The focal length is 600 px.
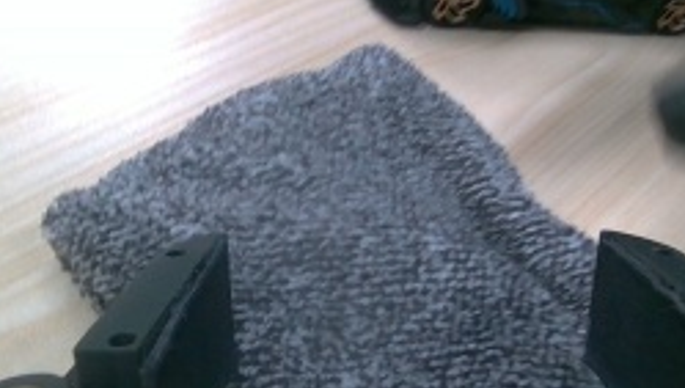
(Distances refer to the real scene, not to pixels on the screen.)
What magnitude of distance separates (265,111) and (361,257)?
52 millimetres

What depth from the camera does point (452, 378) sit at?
10.2 cm

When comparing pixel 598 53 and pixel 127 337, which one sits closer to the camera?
pixel 127 337

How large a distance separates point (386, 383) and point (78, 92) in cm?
13.2

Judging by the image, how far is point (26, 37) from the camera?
19.2cm

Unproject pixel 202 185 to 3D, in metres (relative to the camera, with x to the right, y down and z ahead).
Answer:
(-0.031, -0.002, 0.133)

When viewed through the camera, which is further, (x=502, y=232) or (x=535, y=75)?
(x=535, y=75)

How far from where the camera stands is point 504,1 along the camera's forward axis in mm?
215

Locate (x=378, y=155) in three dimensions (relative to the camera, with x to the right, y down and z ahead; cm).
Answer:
(0.9, -1.0, 15.6)

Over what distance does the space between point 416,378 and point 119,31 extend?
0.15 metres

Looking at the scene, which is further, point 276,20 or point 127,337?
point 276,20

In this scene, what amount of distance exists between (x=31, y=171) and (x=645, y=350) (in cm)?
15.1

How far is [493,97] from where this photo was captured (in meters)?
0.20

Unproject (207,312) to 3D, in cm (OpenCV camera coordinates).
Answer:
(-1.9, 1.7, 8.5)

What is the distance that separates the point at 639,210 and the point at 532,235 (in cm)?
6.1

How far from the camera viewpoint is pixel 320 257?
0.397 feet

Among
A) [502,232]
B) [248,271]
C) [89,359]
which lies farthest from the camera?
[502,232]

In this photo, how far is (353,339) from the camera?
0.11m

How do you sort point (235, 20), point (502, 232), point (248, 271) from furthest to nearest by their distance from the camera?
point (235, 20), point (502, 232), point (248, 271)

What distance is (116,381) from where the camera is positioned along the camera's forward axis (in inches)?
2.54

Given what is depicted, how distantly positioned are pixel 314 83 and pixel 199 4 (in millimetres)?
70

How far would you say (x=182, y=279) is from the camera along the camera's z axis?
8.2 cm

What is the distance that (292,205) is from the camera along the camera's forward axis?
5.23 inches
